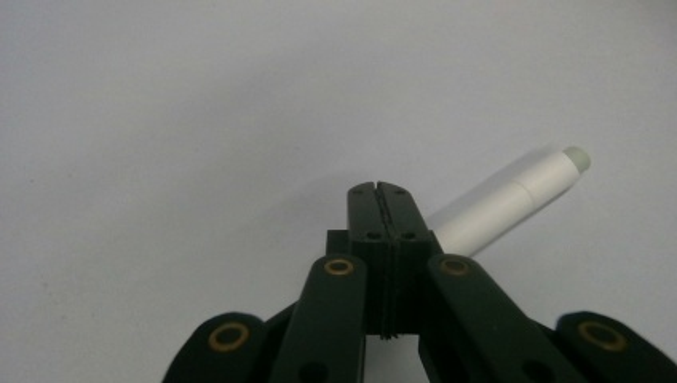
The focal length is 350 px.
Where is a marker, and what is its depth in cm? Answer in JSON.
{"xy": [513, 198], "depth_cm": 11.8}
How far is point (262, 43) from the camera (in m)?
0.151
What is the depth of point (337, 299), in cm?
6.1
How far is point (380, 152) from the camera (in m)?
0.132
